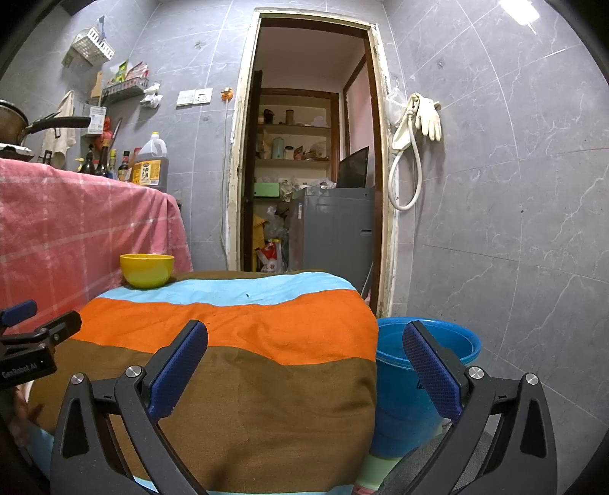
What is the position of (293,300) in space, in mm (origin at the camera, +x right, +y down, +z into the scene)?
(-13, 76, 380)

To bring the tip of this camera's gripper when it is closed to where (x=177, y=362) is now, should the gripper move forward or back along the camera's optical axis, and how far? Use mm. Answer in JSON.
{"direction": "back", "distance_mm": 52}

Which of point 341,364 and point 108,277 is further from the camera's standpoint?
point 108,277

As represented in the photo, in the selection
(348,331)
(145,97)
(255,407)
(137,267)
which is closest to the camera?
(255,407)

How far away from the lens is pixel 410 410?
316 mm

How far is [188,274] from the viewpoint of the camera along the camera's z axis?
0.551 m

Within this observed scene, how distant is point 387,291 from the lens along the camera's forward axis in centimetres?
107.6

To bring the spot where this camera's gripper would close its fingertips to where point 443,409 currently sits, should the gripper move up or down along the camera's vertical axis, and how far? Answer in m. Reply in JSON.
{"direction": "down", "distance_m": 0.021}

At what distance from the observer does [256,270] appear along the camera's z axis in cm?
190.4

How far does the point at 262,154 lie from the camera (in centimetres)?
211.2

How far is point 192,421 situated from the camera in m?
0.126

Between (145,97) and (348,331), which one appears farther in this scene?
(145,97)

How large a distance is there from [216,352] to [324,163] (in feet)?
7.441

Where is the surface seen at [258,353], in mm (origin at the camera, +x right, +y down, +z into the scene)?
(-47, 108, 234)

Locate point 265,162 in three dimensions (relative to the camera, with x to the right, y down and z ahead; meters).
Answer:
(-0.354, -0.891, 2.144)

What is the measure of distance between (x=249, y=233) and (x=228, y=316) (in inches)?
60.20

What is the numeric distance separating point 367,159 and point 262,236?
102.7 centimetres

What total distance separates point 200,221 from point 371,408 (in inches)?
35.97

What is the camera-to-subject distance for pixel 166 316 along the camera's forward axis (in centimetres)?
28.9

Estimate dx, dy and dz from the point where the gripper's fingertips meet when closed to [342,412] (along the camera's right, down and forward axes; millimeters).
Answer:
(39, 121, 62)

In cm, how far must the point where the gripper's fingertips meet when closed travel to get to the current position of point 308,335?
16.2

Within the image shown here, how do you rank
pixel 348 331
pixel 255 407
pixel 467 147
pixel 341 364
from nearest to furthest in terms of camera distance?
pixel 255 407 < pixel 341 364 < pixel 348 331 < pixel 467 147

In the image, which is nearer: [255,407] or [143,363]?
[255,407]

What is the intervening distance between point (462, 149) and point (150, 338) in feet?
3.311

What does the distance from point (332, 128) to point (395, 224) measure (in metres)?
1.591

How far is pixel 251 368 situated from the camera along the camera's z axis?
206mm

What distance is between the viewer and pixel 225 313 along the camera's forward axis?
319 millimetres
